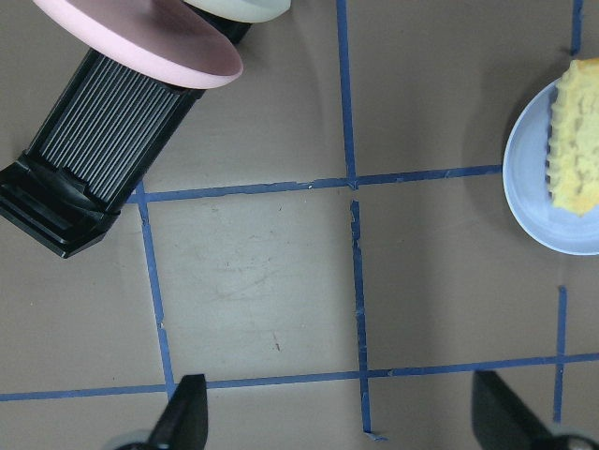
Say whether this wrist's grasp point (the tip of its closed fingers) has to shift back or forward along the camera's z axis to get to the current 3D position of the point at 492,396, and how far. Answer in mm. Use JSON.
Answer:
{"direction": "back", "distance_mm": 32}

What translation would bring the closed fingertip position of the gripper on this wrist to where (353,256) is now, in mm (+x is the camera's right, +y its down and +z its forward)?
(46, -21, 344)

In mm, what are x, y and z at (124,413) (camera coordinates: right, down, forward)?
(-227, 241, 550)

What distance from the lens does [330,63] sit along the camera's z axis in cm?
46.1

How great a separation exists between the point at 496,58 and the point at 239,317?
0.408 m

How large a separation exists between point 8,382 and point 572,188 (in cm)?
69.5

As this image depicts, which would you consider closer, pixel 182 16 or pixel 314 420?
pixel 182 16

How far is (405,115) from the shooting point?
0.472 m

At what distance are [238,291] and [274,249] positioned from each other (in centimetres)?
6.7

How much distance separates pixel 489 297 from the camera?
514 millimetres

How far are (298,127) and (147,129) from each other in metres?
0.157

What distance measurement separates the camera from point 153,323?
20.63 inches

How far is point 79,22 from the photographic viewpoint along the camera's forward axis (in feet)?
0.877

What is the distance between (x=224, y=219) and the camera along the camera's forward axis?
1.630 ft

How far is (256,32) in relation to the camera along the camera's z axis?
1.491ft

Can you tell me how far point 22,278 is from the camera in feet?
1.685

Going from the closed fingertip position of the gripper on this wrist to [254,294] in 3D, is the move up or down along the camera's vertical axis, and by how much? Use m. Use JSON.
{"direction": "down", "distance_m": 0.025}

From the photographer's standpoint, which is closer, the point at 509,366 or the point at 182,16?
the point at 182,16

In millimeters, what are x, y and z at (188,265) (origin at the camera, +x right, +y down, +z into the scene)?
(-135, 49, 509)

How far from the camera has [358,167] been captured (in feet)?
1.586

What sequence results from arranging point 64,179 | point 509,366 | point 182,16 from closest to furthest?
point 182,16 < point 64,179 < point 509,366

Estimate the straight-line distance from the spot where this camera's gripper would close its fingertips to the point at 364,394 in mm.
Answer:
417

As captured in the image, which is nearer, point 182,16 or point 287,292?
point 182,16

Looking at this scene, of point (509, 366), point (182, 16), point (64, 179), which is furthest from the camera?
point (509, 366)

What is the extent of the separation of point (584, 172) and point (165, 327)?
493 mm

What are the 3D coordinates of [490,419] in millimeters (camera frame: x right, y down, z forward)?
(57, 59, 130)

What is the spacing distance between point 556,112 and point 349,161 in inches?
8.32
